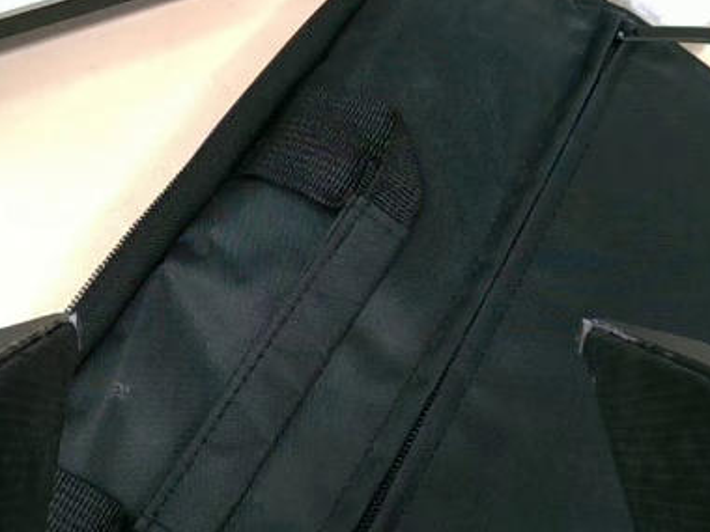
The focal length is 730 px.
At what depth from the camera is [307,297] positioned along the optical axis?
20.7 cm

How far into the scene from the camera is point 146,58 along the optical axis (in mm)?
256

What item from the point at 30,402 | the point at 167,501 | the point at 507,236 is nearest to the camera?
the point at 30,402

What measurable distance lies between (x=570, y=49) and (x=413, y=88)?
71mm

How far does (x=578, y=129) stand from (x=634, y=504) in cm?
19.3

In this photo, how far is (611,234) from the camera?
0.258 metres

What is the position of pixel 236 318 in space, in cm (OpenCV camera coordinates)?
(-3.3, 1.4, 20.0)

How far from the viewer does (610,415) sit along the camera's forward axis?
0.336ft

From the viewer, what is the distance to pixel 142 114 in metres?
0.246

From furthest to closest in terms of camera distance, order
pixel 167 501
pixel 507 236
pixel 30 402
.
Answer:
pixel 507 236, pixel 167 501, pixel 30 402

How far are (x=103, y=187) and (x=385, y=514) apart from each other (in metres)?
0.133

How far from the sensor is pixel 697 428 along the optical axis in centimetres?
8.2

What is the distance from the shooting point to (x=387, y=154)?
22.8cm

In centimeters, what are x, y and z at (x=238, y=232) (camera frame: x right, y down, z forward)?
(-3.4, -1.0, 20.9)

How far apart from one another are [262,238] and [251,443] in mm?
58

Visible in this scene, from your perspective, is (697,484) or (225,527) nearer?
(697,484)

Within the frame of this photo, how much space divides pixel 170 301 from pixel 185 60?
10.6 cm

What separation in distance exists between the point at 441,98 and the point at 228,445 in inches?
5.28

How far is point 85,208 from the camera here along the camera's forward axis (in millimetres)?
227

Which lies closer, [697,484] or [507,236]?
[697,484]

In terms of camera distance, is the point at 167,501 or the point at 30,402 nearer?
the point at 30,402

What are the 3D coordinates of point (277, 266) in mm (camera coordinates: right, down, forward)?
(-23, 0, 208)

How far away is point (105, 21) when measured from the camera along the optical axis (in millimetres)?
257
